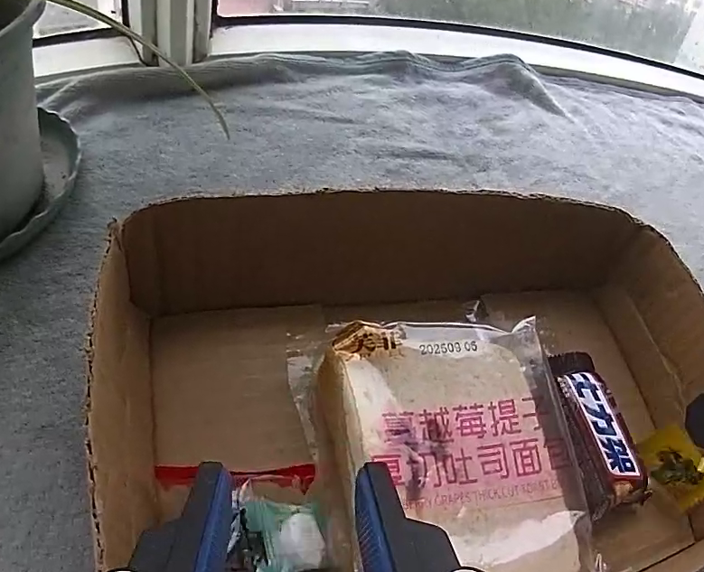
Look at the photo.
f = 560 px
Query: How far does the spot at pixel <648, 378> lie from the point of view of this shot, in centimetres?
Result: The depth is 26.0 cm.
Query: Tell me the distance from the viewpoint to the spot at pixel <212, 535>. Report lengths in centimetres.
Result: Estimated at 8.7 cm.
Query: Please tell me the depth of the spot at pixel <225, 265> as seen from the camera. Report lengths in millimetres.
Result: Its depth is about 225 mm.
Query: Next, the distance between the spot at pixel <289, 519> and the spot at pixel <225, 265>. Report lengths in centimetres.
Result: I get 10.8 cm.
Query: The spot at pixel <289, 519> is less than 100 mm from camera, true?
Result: No.
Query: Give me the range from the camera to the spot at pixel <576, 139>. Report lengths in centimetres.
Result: 43.5 cm.
